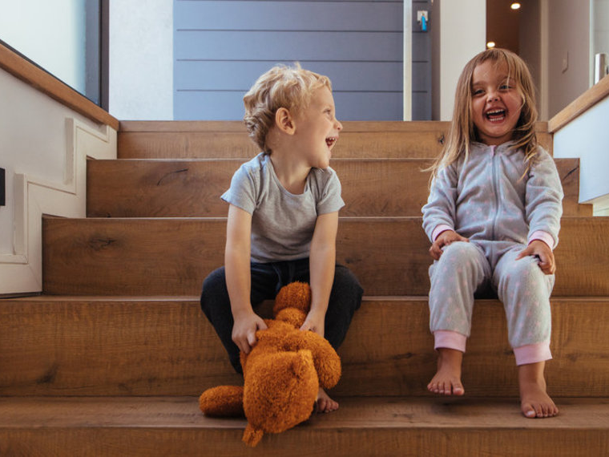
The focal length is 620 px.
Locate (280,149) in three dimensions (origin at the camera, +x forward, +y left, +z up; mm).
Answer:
(1204, 47, 154)

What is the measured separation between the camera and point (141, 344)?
3.71 ft

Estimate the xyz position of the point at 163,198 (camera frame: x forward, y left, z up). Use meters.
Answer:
(1.63, 0.38, 0.08)

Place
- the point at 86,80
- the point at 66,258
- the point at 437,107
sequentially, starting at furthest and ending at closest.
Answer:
the point at 437,107
the point at 86,80
the point at 66,258

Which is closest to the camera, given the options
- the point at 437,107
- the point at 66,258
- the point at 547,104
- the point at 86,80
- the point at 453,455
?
the point at 453,455

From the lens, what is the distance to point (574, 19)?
11.5 feet

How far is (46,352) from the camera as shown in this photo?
3.67ft

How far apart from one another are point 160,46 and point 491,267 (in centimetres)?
299

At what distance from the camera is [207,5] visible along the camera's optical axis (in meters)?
3.27

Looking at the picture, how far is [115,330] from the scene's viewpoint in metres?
1.13

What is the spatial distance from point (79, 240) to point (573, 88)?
2.94 meters

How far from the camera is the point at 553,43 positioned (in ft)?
13.4

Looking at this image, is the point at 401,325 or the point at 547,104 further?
the point at 547,104

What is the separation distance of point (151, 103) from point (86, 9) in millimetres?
1749

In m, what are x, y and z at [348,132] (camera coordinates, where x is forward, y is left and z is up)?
(2.05, -0.15, 0.32)

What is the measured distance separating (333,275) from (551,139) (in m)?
1.16

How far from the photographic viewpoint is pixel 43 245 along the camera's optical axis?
1369 mm

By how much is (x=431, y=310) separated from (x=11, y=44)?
1.13 m

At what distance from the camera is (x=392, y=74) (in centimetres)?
329

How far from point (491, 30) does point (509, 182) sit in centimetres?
513

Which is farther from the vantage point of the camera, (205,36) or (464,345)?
(205,36)

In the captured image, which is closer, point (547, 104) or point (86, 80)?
point (86, 80)

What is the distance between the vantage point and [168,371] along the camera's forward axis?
1.13 metres
